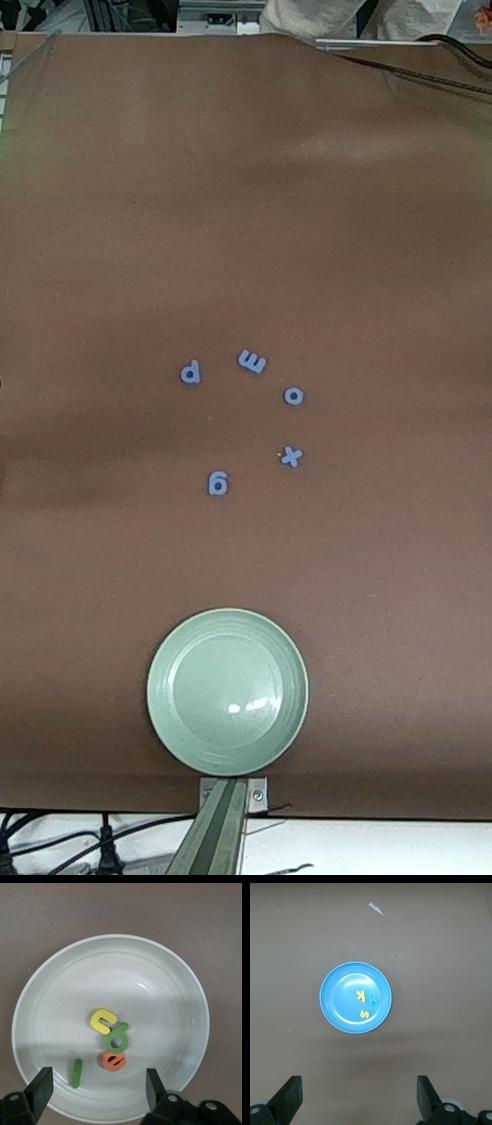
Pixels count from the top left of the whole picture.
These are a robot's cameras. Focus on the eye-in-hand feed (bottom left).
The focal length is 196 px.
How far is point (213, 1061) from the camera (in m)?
0.25
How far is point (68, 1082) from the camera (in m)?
0.22
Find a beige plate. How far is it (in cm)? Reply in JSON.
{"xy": [158, 989], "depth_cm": 21.1}
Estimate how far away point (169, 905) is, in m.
0.20
